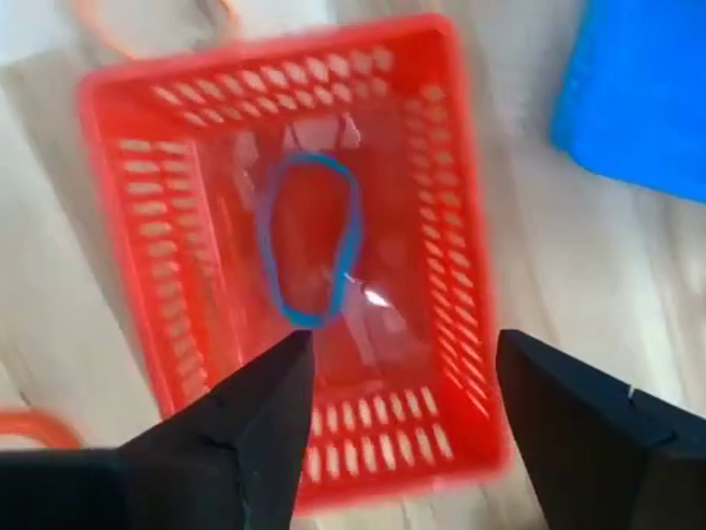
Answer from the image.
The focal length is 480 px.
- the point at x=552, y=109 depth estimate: 8 inches
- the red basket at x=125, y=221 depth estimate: 6 inches
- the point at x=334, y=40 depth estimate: 5 inches
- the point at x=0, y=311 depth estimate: 8 inches
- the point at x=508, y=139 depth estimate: 8 inches
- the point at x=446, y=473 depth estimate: 7 inches
